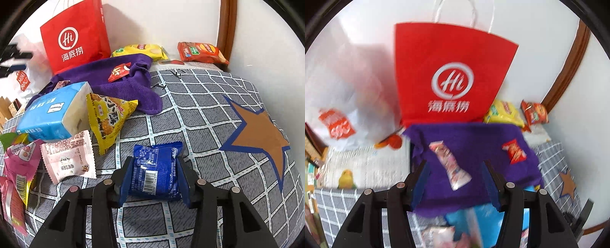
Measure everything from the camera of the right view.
Tell me: the red paper bag seen at (451,76) or the point at (518,175), which is nearer the camera? Reply in plain English. Between the red paper bag seen at (451,76) and the point at (518,175), the one more in the foreground is the red paper bag seen at (451,76).
Estimate how far from the lens the small red packet seen at (513,151) is. Answer in inches. Reply in plain English. The depth of the small red packet seen at (513,151) is 11.8 in.
Which of the two, the pink stick snack seen at (449,163) or the purple towel seen at (476,144), is further from the camera? Reply in plain English. Depth comparison of the pink stick snack seen at (449,163) and the purple towel seen at (476,144): the farther is the purple towel.
What is the distance between the camera and the point at (476,121), in inches? Reply in plain English. Looking through the camera, the point at (476,121) is about 12.9 in away.
Does the camera see the point at (490,114) from a shorter distance than the point at (524,170)? Return a boolean. False
Camera distance of the point at (491,53), in inches? Reply in plain English. By my estimate, the point at (491,53) is 7.0 in from the camera.
